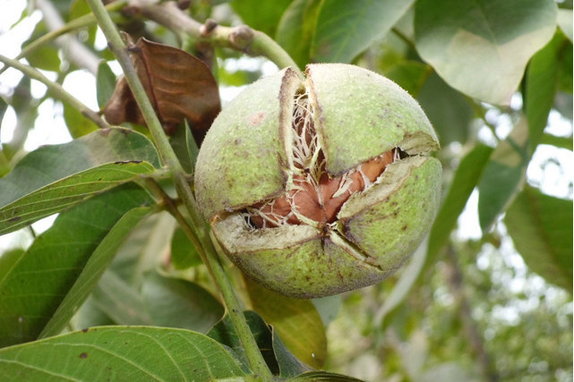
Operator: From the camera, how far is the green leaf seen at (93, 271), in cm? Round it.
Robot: 22 cm
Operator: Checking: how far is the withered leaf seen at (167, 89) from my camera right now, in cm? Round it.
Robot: 24 cm
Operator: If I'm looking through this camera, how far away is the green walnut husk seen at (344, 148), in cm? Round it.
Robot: 19 cm
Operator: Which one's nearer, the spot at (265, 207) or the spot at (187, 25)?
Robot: The spot at (265, 207)
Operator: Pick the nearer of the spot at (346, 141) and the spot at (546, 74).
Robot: The spot at (346, 141)
